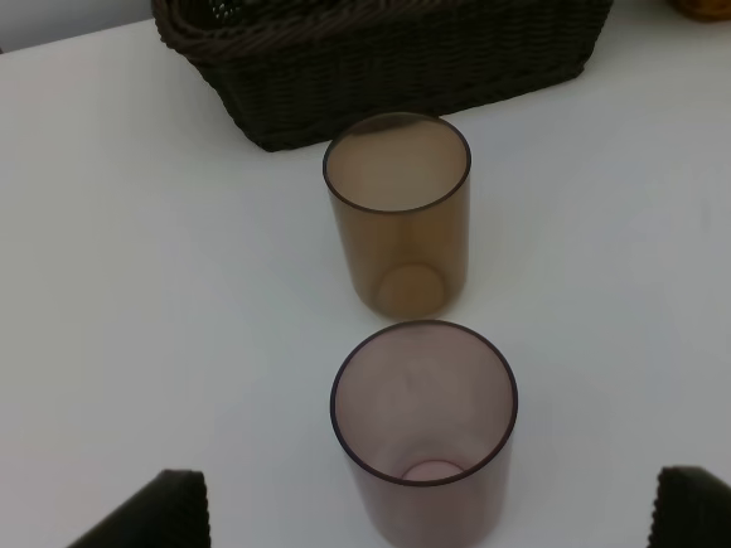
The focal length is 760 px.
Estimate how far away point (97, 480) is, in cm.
37.1
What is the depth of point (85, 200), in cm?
48.3
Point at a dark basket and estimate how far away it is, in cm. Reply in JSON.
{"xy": [379, 64], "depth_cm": 46.4}
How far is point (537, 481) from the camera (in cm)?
36.2
